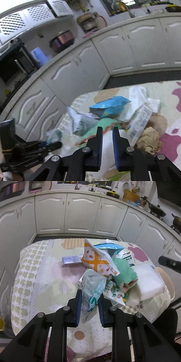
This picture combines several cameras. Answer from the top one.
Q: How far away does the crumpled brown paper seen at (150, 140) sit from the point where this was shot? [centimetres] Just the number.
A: 14.5
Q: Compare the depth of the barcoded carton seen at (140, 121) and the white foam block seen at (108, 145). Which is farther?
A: barcoded carton
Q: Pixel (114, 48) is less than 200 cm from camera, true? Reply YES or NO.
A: YES
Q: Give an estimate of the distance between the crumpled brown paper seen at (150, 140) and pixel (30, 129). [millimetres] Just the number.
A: 767
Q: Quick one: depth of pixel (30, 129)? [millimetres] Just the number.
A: 620
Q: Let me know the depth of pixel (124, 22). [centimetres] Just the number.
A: 90.2
